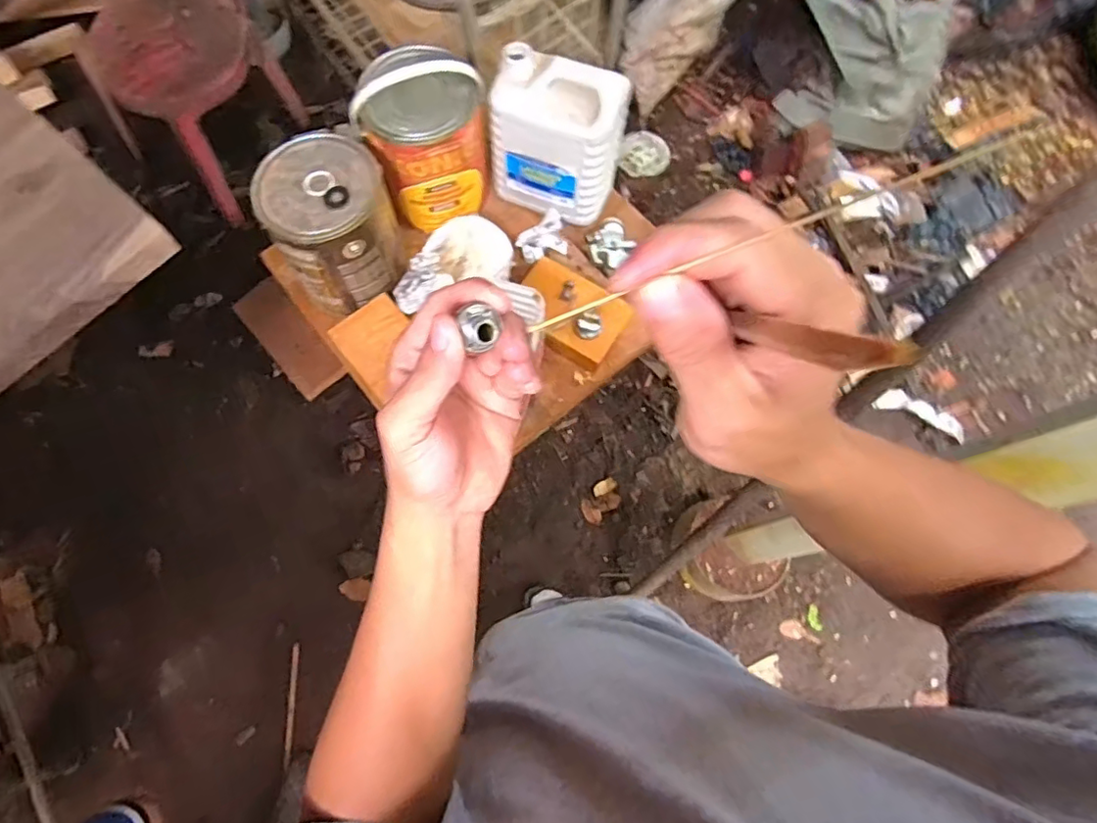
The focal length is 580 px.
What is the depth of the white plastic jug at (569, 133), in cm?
80.6
